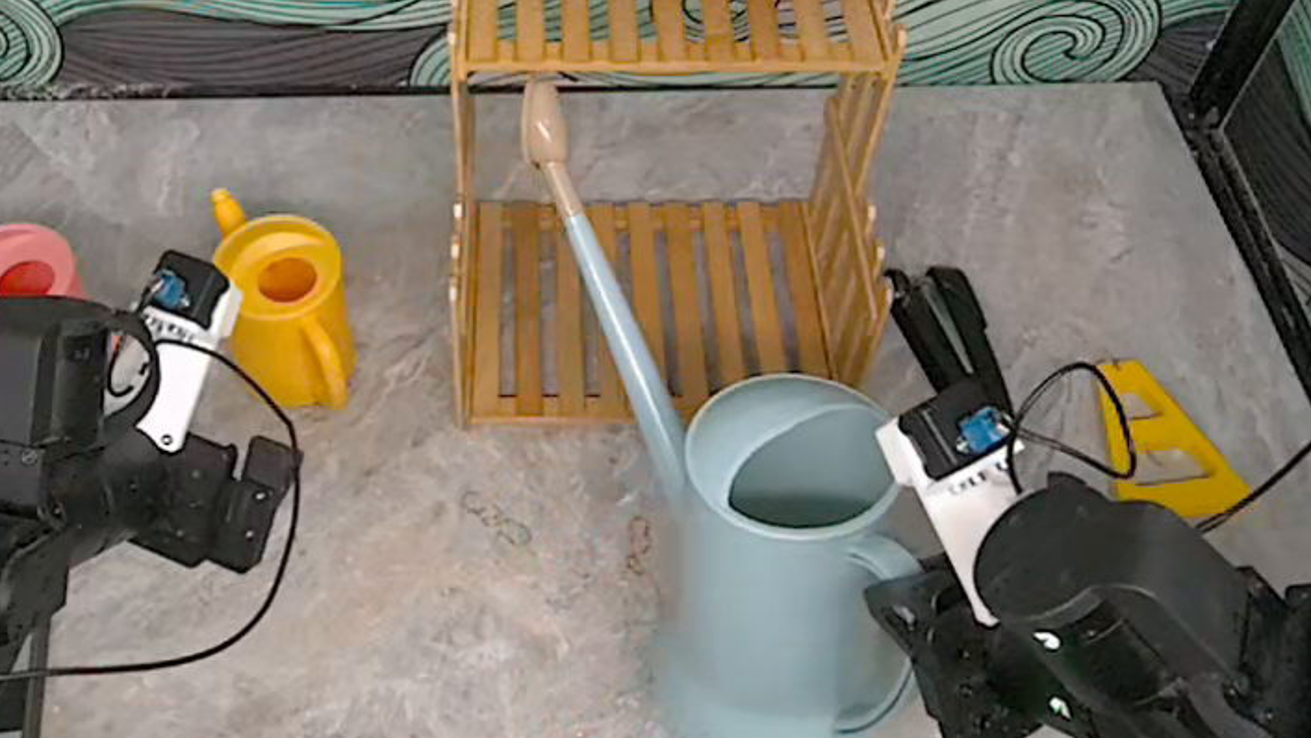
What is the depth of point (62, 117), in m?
1.226
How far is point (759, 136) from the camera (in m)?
1.217
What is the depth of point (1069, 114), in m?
1.228
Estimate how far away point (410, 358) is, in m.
1.053
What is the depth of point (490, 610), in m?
0.921
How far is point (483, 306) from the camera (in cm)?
106.2
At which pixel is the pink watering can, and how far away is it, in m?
(10, 258), 0.969 m
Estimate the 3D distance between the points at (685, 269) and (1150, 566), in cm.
66.6
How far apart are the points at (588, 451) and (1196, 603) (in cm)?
59.0
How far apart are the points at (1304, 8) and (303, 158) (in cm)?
87.1
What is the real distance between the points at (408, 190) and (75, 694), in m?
0.480
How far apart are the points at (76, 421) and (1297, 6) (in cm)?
106.6
